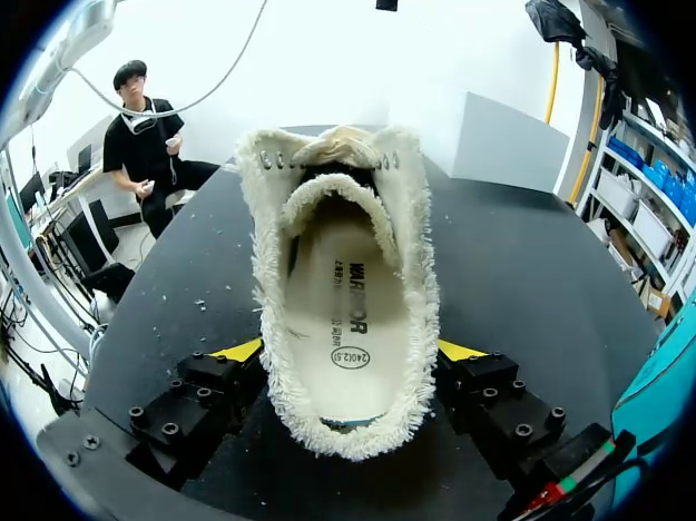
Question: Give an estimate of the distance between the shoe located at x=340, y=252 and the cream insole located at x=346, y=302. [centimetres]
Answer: 3 cm.

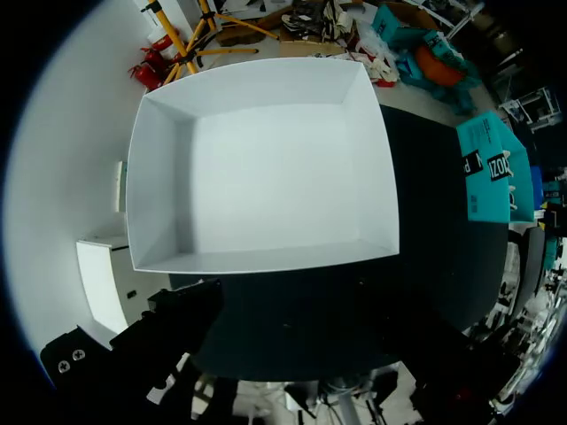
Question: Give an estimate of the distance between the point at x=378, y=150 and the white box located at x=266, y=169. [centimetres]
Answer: 20 cm.

